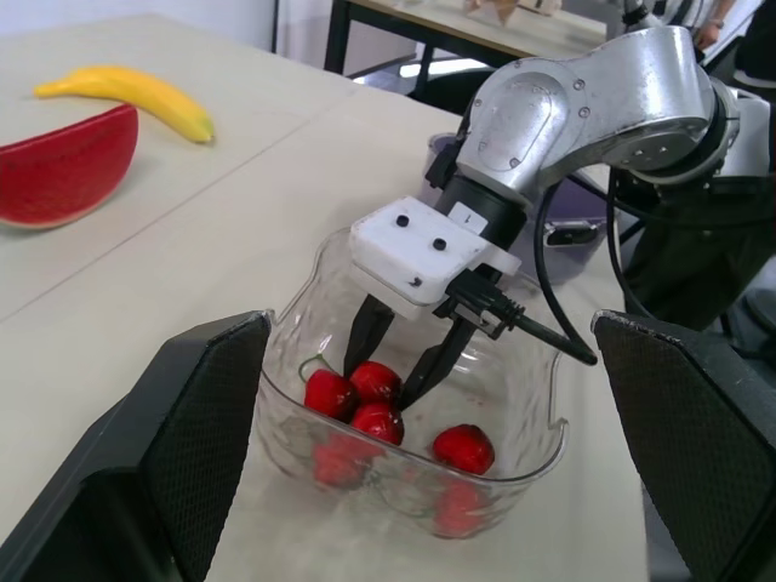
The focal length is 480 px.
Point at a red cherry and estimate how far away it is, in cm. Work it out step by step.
Position in the image: (462, 448)
Opposite edges: (436, 437), (494, 456)
Size in pixels = √((494 − 436)² + (456 − 437)²) = 61 px
Physical size ≈ 3.3 cm
Depth = focal length × physical size ÷ size in pixels = 480 × 3.3 ÷ 61 = 26.0 cm
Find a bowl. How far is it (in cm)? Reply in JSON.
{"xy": [500, 387], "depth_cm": 32.0}
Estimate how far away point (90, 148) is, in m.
0.352
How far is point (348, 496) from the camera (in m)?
0.243
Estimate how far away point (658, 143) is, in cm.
22.2
